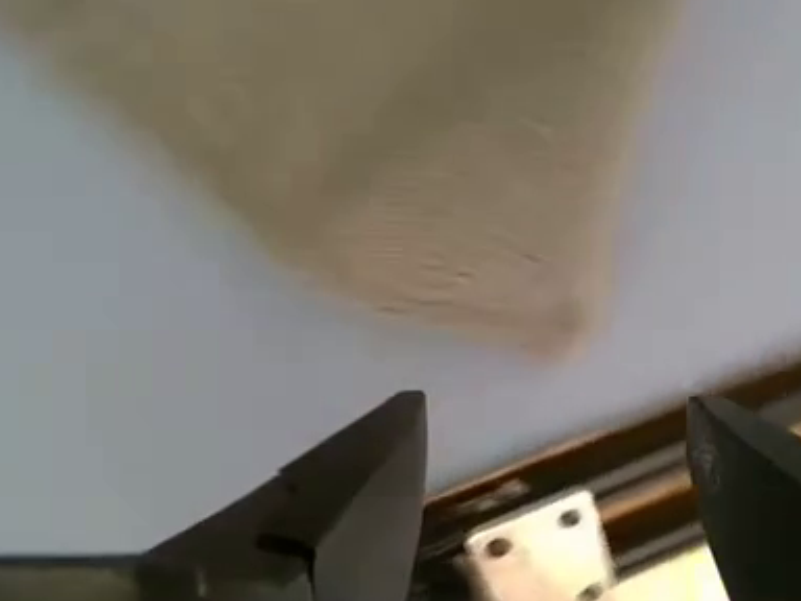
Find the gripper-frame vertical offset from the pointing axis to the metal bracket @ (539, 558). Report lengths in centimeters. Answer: 16.5 centimeters down
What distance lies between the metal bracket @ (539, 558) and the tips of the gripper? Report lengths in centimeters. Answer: 22.9 centimeters
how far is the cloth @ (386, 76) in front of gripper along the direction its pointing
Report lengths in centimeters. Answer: 12.8 centimeters
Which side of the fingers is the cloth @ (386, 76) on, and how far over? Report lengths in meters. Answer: 0.042 meters left
